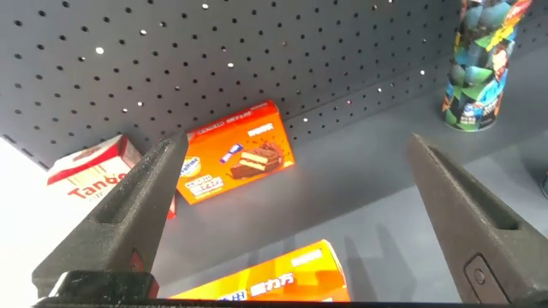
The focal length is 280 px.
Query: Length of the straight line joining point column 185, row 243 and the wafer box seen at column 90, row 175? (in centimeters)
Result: 14.6 cm
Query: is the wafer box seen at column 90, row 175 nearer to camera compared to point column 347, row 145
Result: yep
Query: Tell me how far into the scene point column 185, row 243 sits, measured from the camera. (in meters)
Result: 0.384 m
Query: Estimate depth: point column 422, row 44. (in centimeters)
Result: 41.7 cm
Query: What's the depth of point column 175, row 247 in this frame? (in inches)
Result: 15.1 in
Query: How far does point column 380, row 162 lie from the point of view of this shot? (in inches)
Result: 15.6 in
